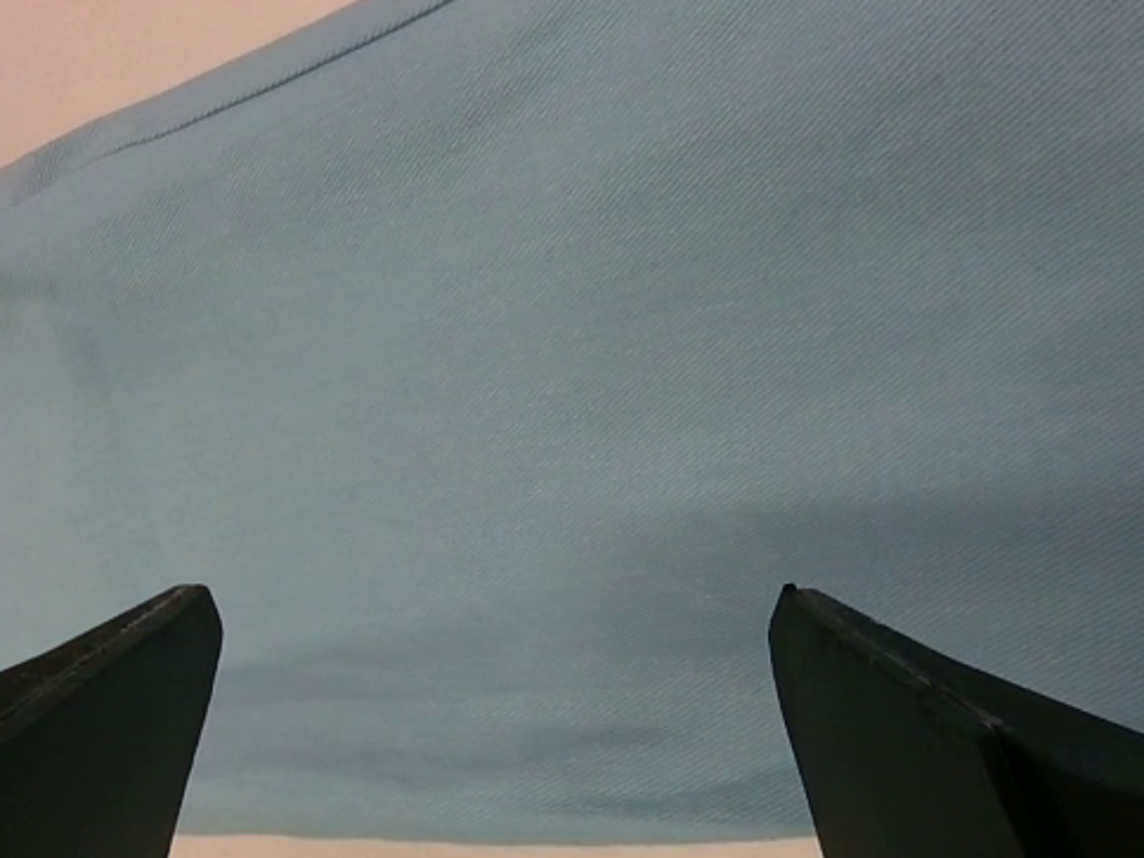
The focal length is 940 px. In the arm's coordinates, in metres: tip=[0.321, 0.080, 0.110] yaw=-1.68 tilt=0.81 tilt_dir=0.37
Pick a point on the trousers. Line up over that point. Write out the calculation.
Trousers: pixel (568, 339)
Going straight down, the gripper lands at: (676, 497)
Gap right in the picture ≈ -0.031 m
Gap up in the picture ≈ 0.041 m
Picture right, in the arm's axes = (cos(yaw), sin(yaw)) = (cos(-1.68), sin(-1.68)) = (-0.109, -0.994)
Picture up, in the arm's axes = (-sin(yaw), cos(yaw)) = (0.994, -0.109)
Move = gap right × picture right + gap up × picture up = -0.031 × (-0.109, -0.994) + 0.041 × (0.994, -0.109) = (0.044, 0.026) m
Goal = tip + move = (0.321, 0.080) + (0.044, 0.026) = (0.365, 0.106) m
Length of the move = √(0.044² + 0.026²) = 0.051 m
Lined up before moving (within 0.02 m)? 0.051 ≥ 0.02, so no
